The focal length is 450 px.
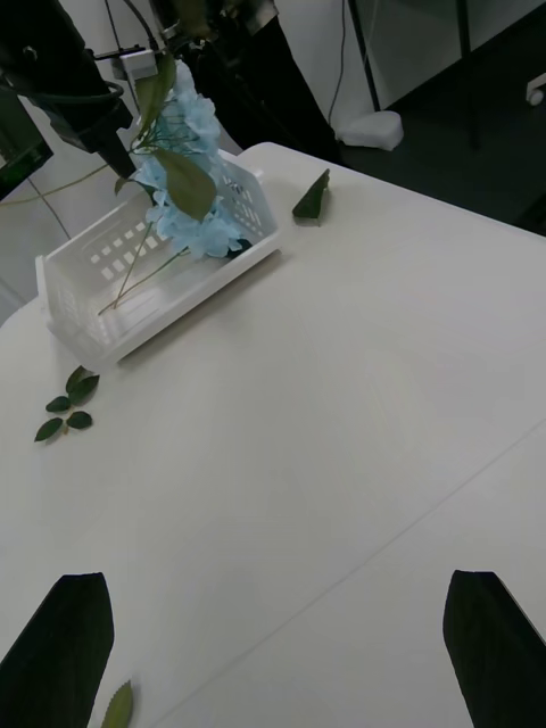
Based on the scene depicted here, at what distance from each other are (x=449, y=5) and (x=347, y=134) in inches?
30.50

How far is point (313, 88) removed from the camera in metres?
2.224

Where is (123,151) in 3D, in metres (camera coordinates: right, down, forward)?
(-0.162, -0.241, 0.499)

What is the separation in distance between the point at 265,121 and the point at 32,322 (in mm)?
850

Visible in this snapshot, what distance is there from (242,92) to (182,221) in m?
0.735

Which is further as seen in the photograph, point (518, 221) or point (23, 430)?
point (518, 221)

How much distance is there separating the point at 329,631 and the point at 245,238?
57.9cm

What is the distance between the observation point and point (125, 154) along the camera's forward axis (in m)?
0.504

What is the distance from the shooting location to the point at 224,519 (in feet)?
1.411

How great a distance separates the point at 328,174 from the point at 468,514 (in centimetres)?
56.0

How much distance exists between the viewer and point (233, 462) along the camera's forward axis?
0.469 meters

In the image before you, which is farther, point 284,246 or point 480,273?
point 284,246

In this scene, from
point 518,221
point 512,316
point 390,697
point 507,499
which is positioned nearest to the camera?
point 390,697

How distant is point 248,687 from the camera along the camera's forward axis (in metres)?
0.330

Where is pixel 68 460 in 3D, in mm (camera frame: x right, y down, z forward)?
(-260, 124, 583)

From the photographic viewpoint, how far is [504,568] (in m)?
0.311

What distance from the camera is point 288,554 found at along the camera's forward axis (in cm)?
38.2

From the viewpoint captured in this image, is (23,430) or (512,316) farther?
(23,430)

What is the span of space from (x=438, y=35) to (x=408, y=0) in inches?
10.53

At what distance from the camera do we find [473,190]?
174.3 centimetres

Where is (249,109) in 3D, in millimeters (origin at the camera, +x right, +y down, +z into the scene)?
(-49, -714, 1238)

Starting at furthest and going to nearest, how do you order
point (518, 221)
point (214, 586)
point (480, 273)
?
point (518, 221) > point (480, 273) > point (214, 586)

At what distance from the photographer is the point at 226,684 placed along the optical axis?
0.337 m
